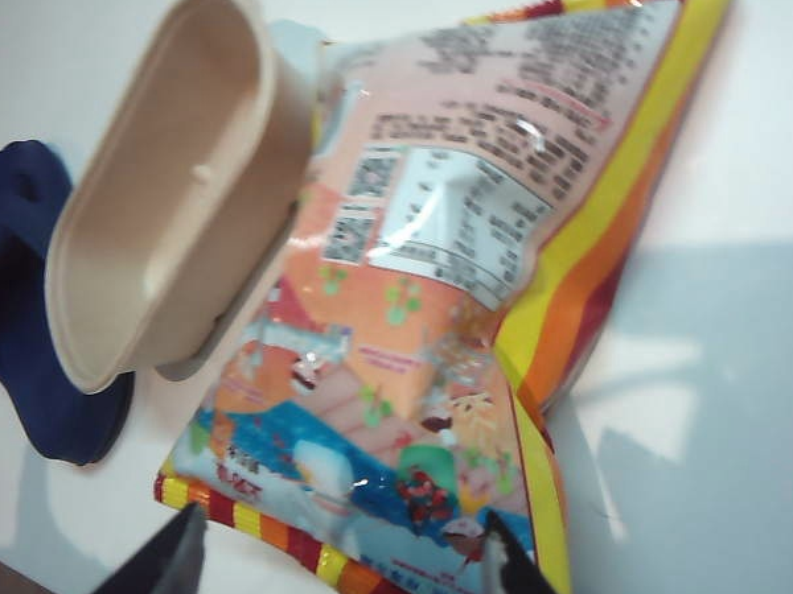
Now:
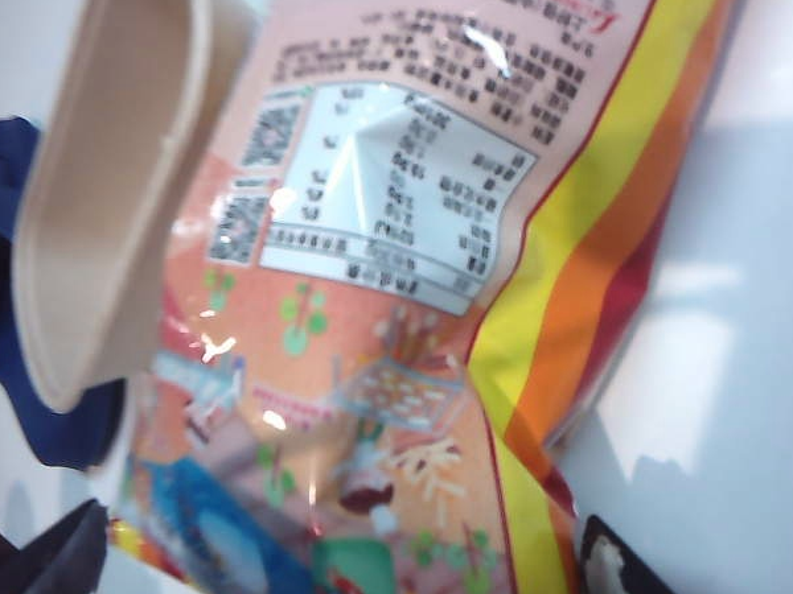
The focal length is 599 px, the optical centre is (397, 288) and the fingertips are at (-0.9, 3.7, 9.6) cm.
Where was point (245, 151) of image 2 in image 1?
[350, 185]
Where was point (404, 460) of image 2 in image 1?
[458, 403]
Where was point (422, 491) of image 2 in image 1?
[469, 424]
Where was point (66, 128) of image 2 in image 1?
[113, 149]
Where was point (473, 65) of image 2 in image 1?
[520, 145]
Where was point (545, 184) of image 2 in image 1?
[553, 226]
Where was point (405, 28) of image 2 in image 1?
[475, 115]
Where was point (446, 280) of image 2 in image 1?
[491, 284]
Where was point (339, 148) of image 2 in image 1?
[430, 190]
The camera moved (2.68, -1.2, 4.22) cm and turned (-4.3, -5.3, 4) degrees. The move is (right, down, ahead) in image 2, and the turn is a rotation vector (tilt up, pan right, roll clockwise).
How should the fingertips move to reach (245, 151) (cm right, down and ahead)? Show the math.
Match in image 1: (350, 185)
Lens distortion: small
With the camera's turn undone = (350, 185) rotated by (4.3, 5.3, -4) degrees = (396, 140)
Disparity in x = 396 - 245 = 151 px
Pixels from centre = 396 - 397 = -1 px
Depth = (focal length * move right - pixels from centre * move ahead) / disparity = (599 * 2.68 - (-1) * 4.22) / 151 = (1605.32 - (-4.22)) / 151 = 1609.54 / 151 = 10.7 cm
Right of the camera = (x - centre x) * depth / focal length = (245 - 397) * 10.7 / 599 = -2.7 cm
Down from the camera = (y - centre y) * depth / focal length = (151 - 288) * 10.7 / 599 = -2.4 cm
Offset = (right, down, depth) - fingertips = (-2.7, -2.4, 10.7) - (-0.9, 3.7, 9.6) = (-1.8, -6.1, 1.1) cm
Between the fingers? no
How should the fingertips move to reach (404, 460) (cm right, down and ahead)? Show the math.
Match in image 1: (458, 403)
Lens distortion: small
With the camera's turn undone = (458, 403) rotated by (4.3, 5.3, -4) degrees = (520, 352)
Disparity in x = 520 - 404 = 116 px
Pixels from centre = 520 - 397 = 123 px
Depth = (focal length * move right - pixels from centre * move ahead) / disparity = (599 * 2.68 - 123 * 4.22) / 116 = (1605.32 - 519.06) / 116 = 1086.26 / 116 = 9.4 cm
Right of the camera = (x - centre x) * depth / focal length = (404 - 397) * 9.4 / 599 = 0.1 cm
Down from the camera = (y - centre y) * depth / focal length = (460 - 288) * 9.4 / 599 = 2.7 cm
Offset = (right, down, depth) - fingertips = (0.1, 2.7, 9.4) - (-0.9, 3.7, 9.6) = (1.0, -1.0, -0.2) cm
Between the fingers? yes
